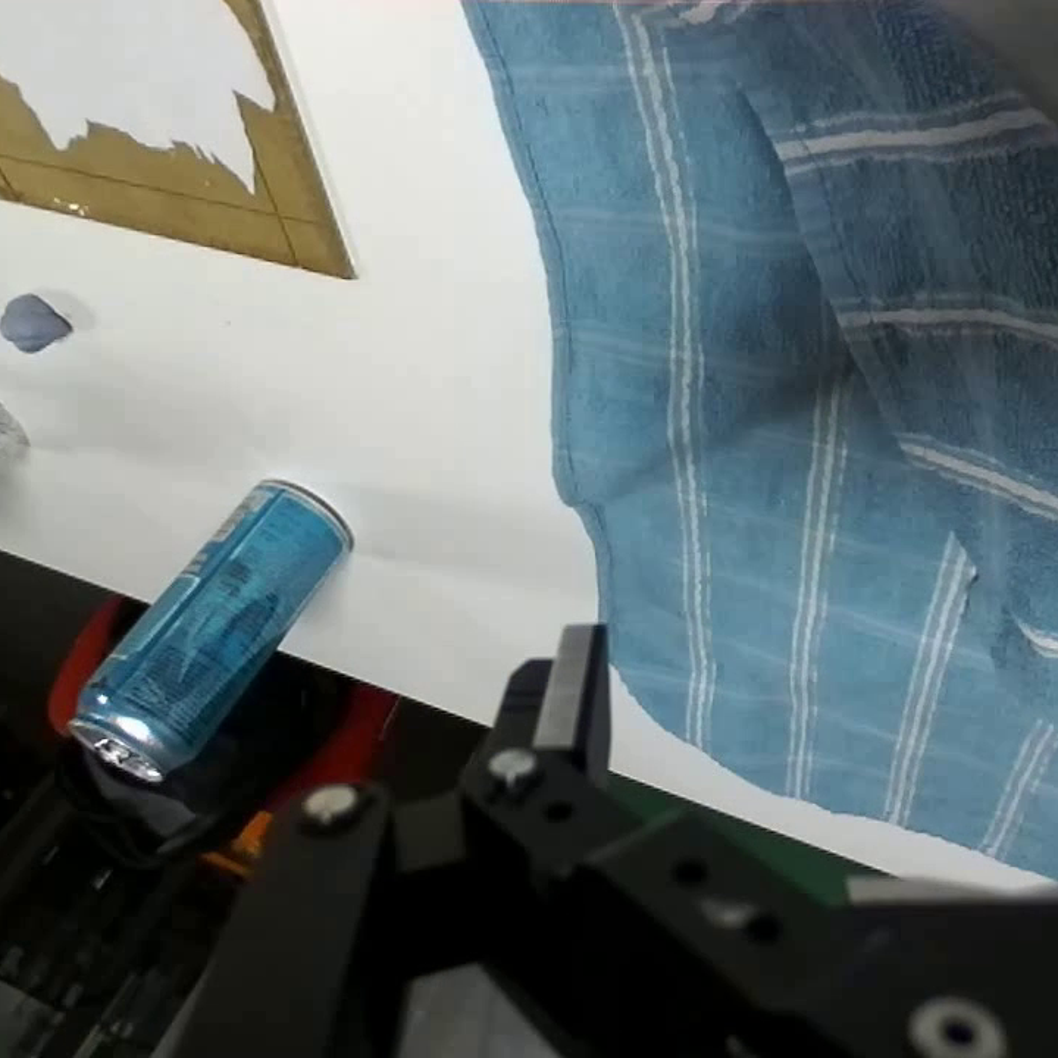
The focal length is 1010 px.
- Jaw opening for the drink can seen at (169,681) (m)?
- Just about 0.063 m.
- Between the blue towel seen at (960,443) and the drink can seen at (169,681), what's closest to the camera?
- Going with the blue towel.
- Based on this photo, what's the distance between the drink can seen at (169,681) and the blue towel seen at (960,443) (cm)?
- Around 40.1 cm, point to point.
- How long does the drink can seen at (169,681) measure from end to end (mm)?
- Around 171 mm, longest side.
